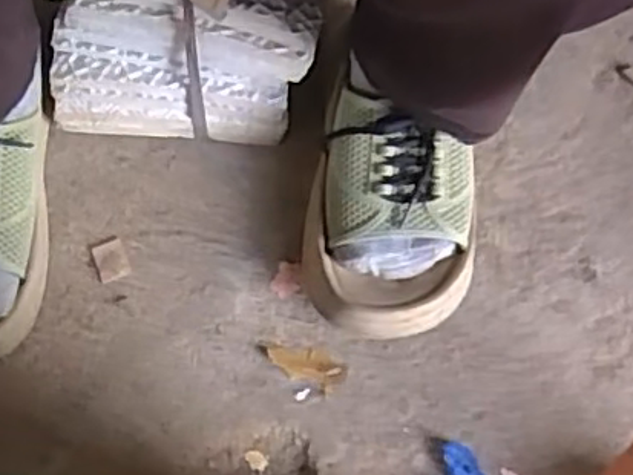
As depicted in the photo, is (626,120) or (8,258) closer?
(8,258)

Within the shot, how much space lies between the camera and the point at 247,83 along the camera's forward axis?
0.557 meters

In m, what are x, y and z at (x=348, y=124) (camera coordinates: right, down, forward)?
(0.019, -0.070, 0.544)

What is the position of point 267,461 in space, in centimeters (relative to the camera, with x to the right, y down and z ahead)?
(-3.1, 13.2, 53.4)

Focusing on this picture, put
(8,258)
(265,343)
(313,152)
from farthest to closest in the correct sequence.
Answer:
(313,152) > (265,343) > (8,258)

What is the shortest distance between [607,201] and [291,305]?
0.232 m

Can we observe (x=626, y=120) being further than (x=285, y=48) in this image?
Yes

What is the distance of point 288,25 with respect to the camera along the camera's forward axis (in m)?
0.517

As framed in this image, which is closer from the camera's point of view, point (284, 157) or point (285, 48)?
point (285, 48)

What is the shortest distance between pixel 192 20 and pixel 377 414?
0.858 feet

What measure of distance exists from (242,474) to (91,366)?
4.34 inches

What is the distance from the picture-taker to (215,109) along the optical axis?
573 mm

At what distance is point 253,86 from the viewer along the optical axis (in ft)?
1.832

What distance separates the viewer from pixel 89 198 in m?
0.569

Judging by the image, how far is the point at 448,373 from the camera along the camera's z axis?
22.07 inches

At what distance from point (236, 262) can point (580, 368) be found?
222 mm

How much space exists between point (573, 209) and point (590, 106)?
0.295 ft

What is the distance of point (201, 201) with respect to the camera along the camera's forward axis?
1.904 feet

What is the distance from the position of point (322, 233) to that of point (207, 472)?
0.158 m

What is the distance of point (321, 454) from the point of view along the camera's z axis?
0.534 metres

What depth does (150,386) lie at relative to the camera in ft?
1.736

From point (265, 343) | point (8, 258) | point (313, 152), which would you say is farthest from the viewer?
point (313, 152)

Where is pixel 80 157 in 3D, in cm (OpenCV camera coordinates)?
(-16.0, -5.4, 57.8)
